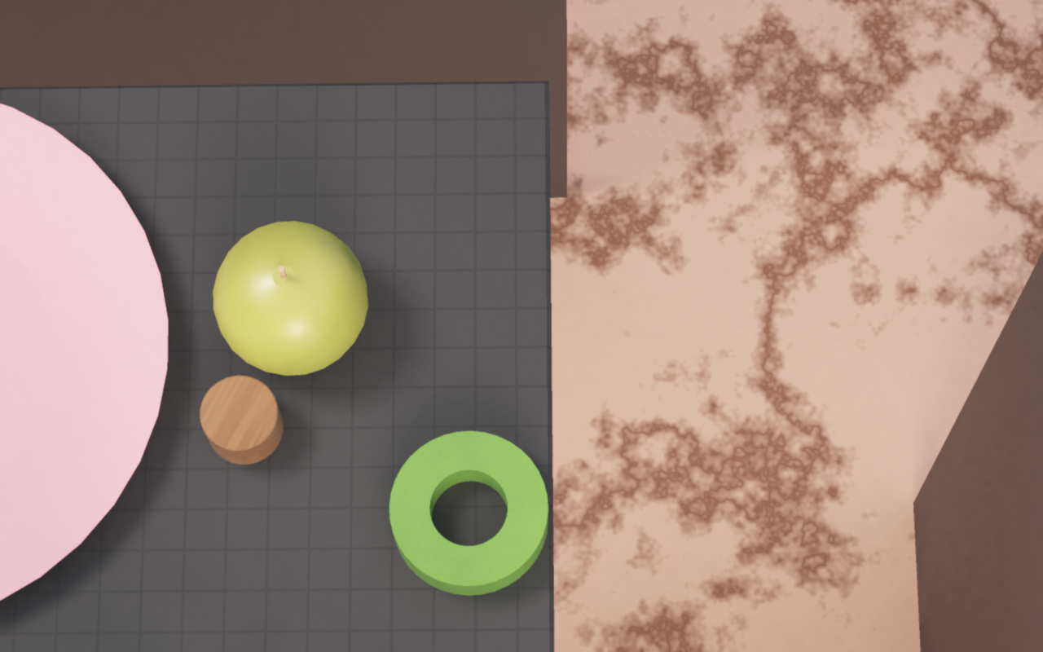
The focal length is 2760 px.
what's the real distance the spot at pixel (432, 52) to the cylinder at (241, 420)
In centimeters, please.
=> 71.6 centimetres.
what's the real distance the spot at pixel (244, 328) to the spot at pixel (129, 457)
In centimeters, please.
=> 7.4 centimetres.
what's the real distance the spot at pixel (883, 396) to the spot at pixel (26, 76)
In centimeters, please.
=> 66.4 centimetres.
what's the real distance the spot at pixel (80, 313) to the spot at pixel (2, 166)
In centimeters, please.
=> 7.4 centimetres.
